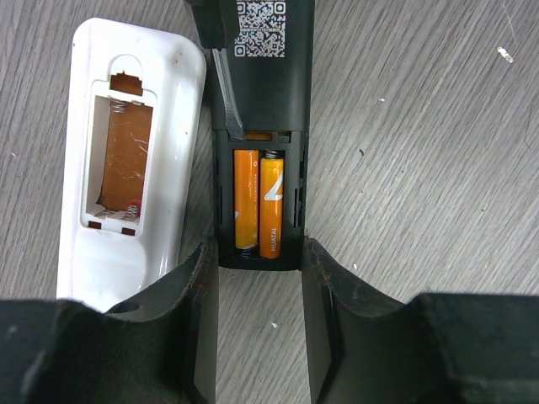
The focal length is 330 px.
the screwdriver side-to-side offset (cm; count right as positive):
-1.0
